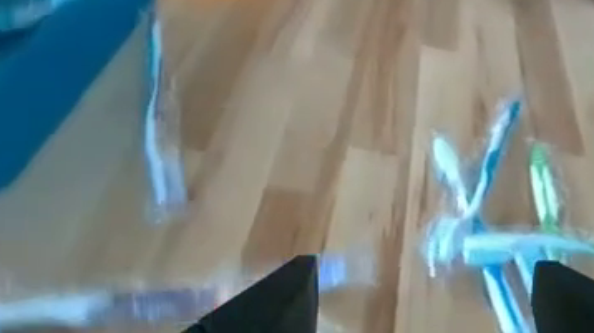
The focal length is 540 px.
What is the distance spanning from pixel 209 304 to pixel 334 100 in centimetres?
18.7

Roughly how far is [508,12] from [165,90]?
1.143ft

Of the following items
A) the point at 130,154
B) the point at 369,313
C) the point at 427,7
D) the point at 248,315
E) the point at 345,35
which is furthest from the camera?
the point at 427,7

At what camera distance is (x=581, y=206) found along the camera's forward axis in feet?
1.136

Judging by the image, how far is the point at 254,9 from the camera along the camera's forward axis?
478mm

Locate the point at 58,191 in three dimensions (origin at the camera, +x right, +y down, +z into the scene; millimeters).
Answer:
(-132, 15, 324)

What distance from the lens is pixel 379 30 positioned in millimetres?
477

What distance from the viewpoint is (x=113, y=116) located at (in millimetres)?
370

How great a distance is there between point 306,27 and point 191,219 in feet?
0.732

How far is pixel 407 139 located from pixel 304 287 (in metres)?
0.299

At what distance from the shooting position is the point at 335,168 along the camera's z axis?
354 mm

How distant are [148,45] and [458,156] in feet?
0.793

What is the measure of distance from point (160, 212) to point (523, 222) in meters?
0.225

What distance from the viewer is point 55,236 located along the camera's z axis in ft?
0.993

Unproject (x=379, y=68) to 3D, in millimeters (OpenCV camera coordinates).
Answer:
(68, -79, 437)

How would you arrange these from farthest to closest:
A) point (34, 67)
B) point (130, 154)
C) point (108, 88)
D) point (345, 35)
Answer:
point (345, 35) > point (108, 88) > point (130, 154) > point (34, 67)

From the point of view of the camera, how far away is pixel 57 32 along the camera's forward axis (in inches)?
13.08

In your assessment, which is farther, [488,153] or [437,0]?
[437,0]

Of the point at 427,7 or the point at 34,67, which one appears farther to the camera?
the point at 427,7

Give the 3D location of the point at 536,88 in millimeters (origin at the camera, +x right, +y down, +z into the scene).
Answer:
(206, -67, 440)

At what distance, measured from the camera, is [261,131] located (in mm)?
372

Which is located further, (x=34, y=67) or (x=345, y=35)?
(x=345, y=35)

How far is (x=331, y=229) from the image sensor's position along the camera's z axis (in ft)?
1.042
